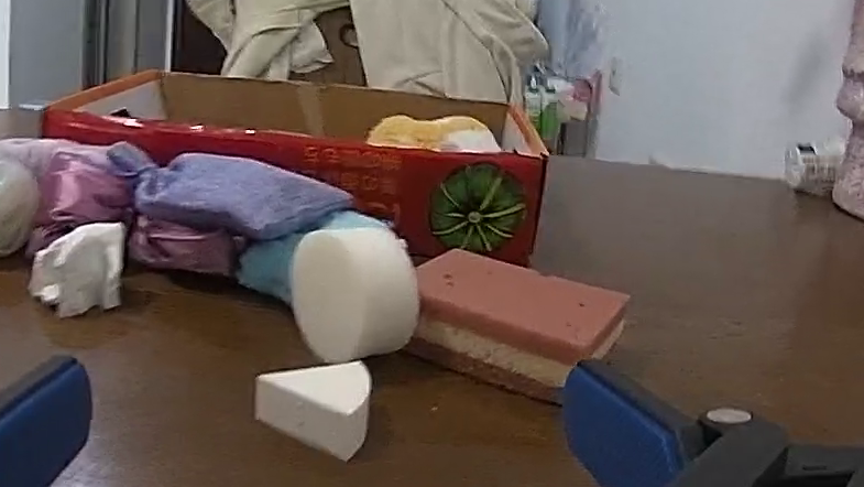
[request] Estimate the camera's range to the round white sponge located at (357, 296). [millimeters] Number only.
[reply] 339
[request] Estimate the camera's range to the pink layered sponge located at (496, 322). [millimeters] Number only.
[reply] 343
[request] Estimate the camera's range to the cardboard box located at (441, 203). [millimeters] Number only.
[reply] 495
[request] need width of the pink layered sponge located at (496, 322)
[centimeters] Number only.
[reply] 8.5
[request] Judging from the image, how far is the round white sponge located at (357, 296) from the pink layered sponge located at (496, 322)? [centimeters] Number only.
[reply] 6.1
